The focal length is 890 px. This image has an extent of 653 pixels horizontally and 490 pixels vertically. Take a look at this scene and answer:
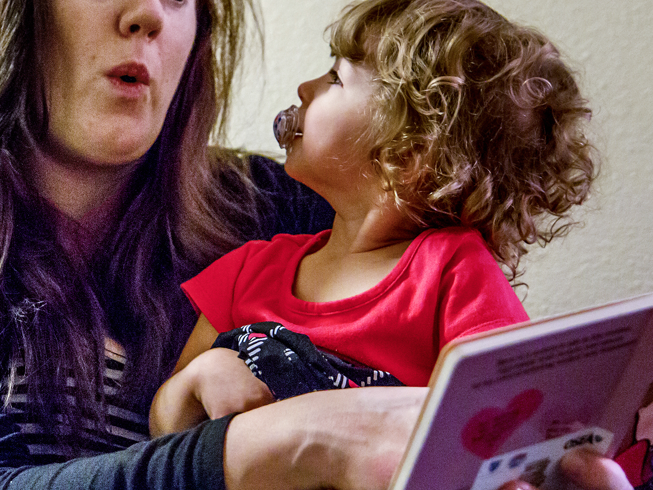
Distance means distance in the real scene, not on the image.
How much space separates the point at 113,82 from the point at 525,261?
66cm

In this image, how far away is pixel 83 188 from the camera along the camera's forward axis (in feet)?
3.37

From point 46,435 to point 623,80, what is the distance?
0.94 m

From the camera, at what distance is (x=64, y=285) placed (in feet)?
3.23

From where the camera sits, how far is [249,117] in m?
1.22

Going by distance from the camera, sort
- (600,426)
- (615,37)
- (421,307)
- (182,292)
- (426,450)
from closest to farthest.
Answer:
(426,450), (600,426), (421,307), (182,292), (615,37)

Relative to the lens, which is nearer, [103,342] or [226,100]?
[103,342]

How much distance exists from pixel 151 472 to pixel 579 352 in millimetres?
368

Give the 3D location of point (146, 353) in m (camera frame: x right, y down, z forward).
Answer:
(-0.20, 0.12, 0.99)

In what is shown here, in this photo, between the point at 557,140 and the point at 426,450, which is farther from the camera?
the point at 557,140

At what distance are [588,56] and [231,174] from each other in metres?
0.57

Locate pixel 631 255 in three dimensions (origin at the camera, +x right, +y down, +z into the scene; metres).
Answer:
(0.45, 0.02, 1.33)

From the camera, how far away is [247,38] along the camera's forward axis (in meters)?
1.19

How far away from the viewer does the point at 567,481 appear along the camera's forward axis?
27.8 inches

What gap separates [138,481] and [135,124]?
0.43 meters

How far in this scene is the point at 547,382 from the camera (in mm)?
624

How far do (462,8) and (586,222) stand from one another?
0.49 meters

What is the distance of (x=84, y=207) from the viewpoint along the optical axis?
103 cm

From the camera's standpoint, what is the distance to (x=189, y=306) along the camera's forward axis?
3.38 ft

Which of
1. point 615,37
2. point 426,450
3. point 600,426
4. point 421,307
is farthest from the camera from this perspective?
point 615,37

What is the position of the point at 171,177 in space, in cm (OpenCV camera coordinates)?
(-19, -8, 109)

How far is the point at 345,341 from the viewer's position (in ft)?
2.92

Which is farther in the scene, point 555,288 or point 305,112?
point 555,288
